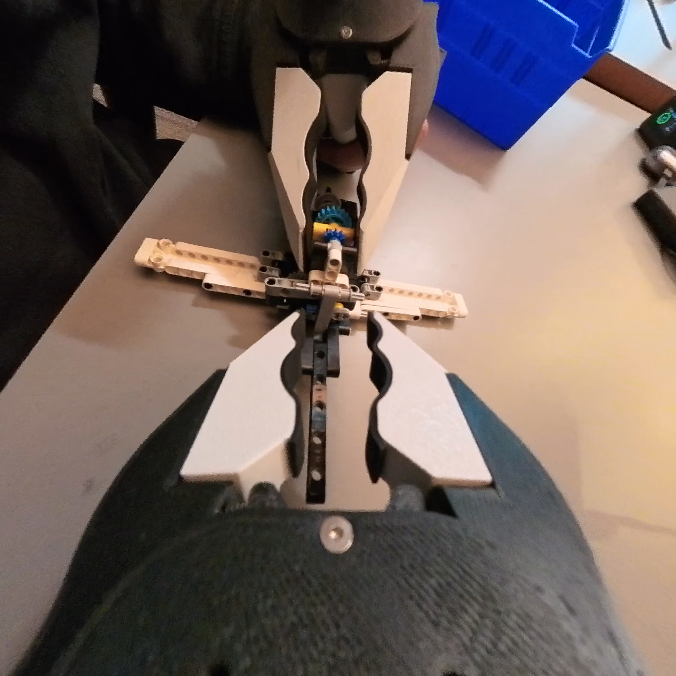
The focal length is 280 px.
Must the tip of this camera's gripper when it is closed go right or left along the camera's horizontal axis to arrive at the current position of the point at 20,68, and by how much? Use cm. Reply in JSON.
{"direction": "left", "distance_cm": 17.0}

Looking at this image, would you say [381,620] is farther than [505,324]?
No

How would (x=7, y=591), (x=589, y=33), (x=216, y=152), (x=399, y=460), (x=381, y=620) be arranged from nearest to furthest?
(x=381, y=620), (x=399, y=460), (x=7, y=591), (x=216, y=152), (x=589, y=33)

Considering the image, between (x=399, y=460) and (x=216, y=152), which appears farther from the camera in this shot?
(x=216, y=152)

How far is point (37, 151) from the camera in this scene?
6.55 inches

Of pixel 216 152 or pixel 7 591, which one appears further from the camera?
pixel 216 152

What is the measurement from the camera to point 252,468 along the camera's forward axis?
64 mm

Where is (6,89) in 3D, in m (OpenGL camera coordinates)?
(-0.175, 0.131, -0.149)

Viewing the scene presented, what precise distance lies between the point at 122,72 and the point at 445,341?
0.37 metres

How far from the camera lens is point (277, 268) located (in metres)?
0.19

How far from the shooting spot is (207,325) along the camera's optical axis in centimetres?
18.5

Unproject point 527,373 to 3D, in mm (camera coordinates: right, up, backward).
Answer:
(156, -29, -233)

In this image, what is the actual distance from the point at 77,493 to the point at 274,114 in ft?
0.71

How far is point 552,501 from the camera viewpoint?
5.9cm

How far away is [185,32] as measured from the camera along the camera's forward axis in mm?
214

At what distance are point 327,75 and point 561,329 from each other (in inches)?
10.64

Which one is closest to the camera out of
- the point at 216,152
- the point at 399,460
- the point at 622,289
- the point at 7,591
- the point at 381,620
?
the point at 381,620

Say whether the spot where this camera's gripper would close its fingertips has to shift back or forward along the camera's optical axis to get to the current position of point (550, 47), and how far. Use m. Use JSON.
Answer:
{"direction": "forward", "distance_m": 0.095}

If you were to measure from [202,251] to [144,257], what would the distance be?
3.4 centimetres

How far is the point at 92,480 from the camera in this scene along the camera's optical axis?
5.70 inches

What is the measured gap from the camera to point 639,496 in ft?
0.72

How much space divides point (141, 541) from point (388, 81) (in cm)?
20.1

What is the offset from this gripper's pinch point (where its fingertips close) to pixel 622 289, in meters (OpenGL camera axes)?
(0.299, 0.037, -0.146)

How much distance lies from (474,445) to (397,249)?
0.20m

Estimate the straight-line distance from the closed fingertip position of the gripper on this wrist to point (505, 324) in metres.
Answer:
0.17

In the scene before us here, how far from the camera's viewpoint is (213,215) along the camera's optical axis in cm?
21.3

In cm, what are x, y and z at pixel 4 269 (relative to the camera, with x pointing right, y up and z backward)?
(-18.7, 3.9, -15.9)
